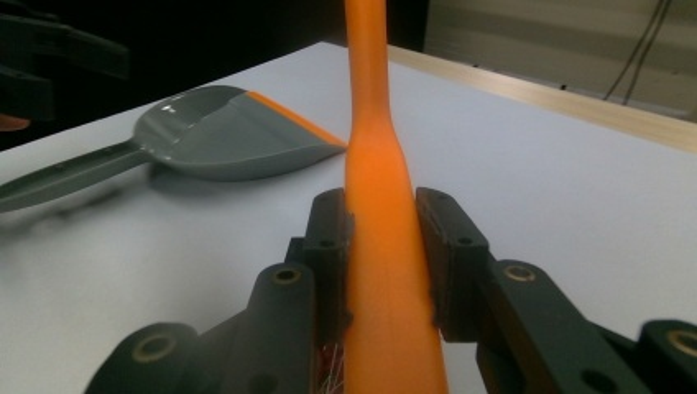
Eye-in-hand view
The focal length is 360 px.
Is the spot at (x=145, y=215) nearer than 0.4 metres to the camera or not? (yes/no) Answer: Yes.
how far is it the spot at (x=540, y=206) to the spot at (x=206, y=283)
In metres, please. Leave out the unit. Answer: 0.229
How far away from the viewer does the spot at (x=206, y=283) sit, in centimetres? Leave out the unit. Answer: 21.9
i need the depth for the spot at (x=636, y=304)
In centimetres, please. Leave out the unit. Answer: 18.8
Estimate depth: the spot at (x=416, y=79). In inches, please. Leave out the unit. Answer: 16.9
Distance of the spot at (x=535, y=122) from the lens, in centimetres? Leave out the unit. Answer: 33.6
